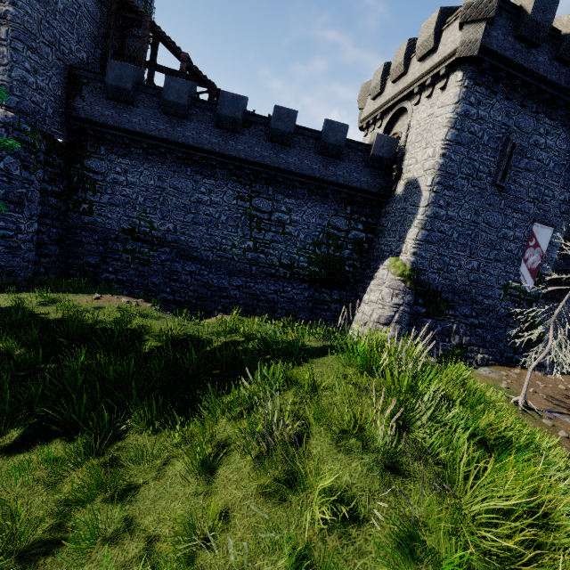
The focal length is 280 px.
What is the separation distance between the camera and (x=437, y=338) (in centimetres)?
1517

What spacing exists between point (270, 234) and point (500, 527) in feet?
52.8

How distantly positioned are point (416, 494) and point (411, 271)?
41.2ft

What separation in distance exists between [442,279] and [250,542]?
15.2m

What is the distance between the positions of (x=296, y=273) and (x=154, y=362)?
11974mm

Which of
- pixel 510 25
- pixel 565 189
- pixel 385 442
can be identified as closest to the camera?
pixel 385 442

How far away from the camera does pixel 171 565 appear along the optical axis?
11.6ft

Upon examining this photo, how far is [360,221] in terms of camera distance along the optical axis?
1806 cm

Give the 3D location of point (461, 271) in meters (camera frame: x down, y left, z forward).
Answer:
(-0.76, -9.69, 15.62)

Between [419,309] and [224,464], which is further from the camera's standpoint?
[419,309]

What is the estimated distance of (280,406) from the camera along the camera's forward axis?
5215 millimetres

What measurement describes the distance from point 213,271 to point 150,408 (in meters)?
12.3

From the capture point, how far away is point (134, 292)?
17.1 meters

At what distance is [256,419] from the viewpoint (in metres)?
4.80

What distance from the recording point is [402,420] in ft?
15.9

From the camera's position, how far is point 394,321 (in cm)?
1417

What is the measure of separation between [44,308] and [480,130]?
21.1 meters

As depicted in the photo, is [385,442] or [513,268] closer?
[385,442]

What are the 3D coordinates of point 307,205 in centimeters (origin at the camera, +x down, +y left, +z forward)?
(-496, -141, 1773)

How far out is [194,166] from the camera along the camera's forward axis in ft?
55.4

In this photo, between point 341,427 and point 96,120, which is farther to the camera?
point 96,120

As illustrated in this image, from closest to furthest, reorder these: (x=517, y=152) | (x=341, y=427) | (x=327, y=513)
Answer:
(x=327, y=513) → (x=341, y=427) → (x=517, y=152)

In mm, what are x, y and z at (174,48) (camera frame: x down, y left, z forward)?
(-14351, 6730, 17297)
